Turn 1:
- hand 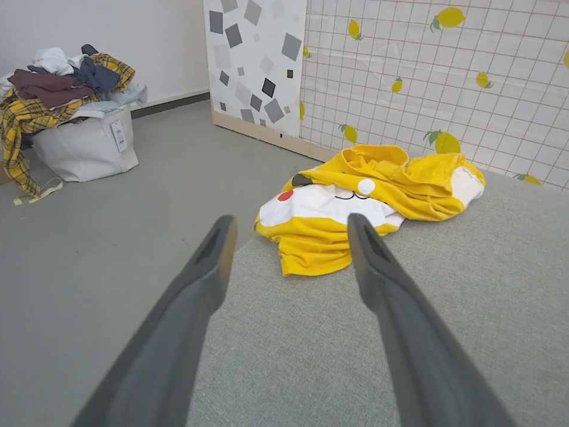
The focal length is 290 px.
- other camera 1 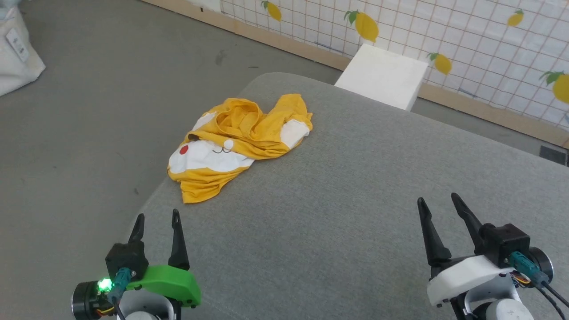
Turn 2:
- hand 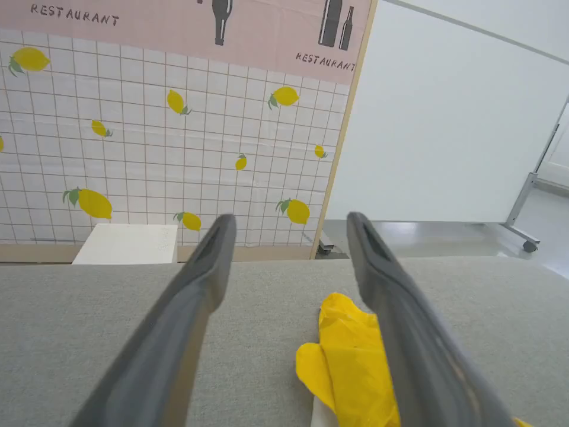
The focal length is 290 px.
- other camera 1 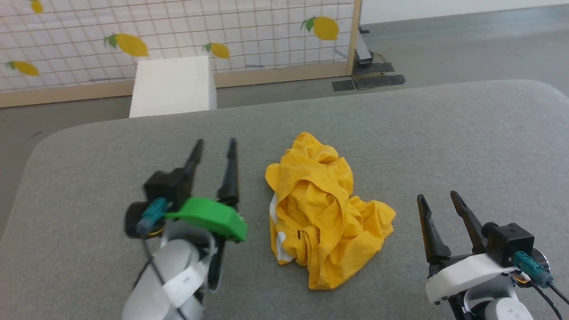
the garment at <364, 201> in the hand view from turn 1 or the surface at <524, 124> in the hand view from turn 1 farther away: the surface at <524, 124> in the hand view from turn 1
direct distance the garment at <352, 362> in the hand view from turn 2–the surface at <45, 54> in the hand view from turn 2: 32.9 in
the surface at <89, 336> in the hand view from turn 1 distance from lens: 23.9 in
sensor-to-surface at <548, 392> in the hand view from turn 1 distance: 7.6 in
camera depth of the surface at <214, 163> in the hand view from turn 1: 48.9 in
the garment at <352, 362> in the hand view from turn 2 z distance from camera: 9.0 in
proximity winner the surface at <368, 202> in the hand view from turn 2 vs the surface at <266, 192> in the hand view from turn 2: the surface at <266, 192> in the hand view from turn 2
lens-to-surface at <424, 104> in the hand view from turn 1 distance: 36.0 in
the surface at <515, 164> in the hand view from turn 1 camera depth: 33.4 in
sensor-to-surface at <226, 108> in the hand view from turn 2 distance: 30.0 in
